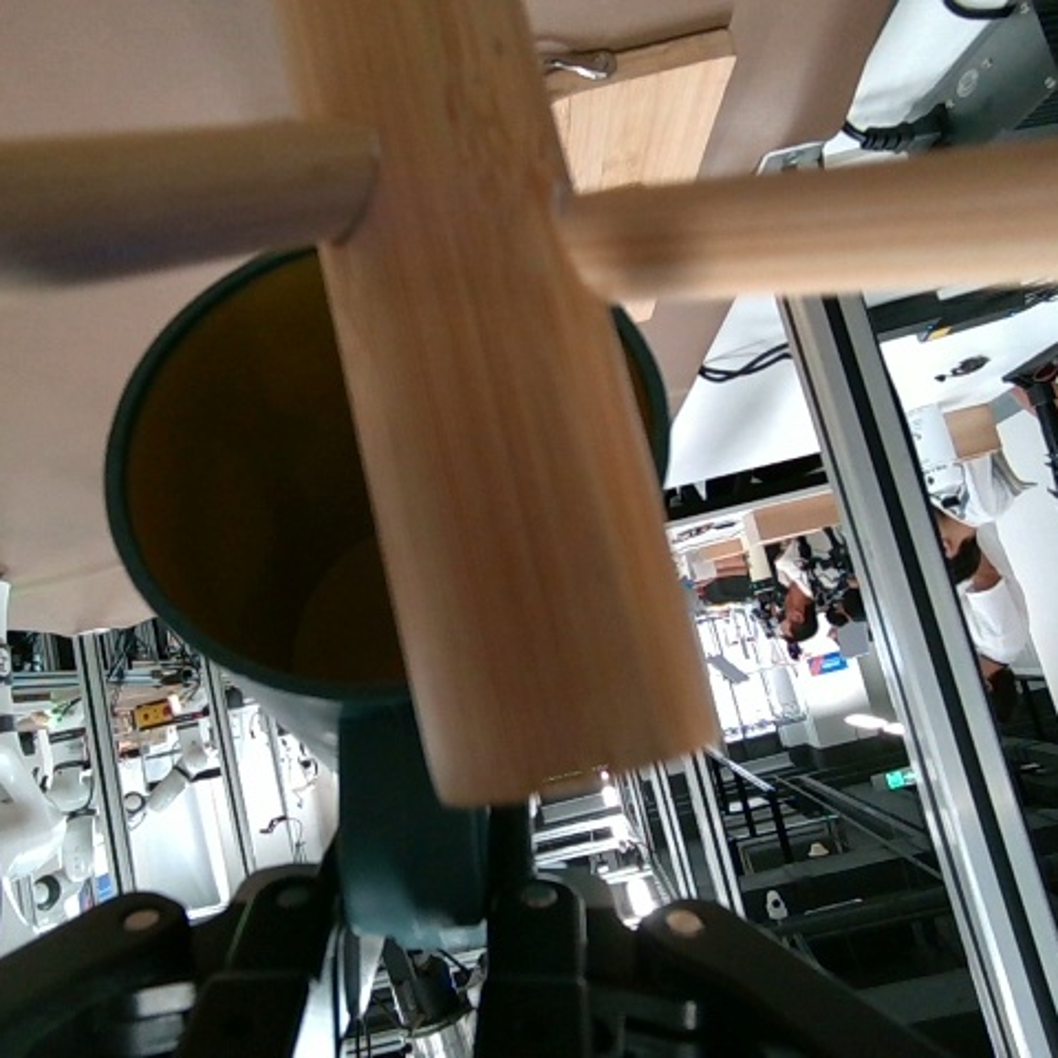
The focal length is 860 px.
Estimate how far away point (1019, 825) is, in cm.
48.4
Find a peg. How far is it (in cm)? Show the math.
Position in the image: (67, 186)
Opposite edges: (64, 139), (82, 283)
Apparent size = √((82 - 64)² + (283 - 139)²) = 145 px
Real size ≈ 1.0 cm
Depth = focal length × real size / apparent size = 860 × 1.0 / 145 = 5.9 cm
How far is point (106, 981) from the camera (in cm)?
10.0
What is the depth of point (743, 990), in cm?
9.6
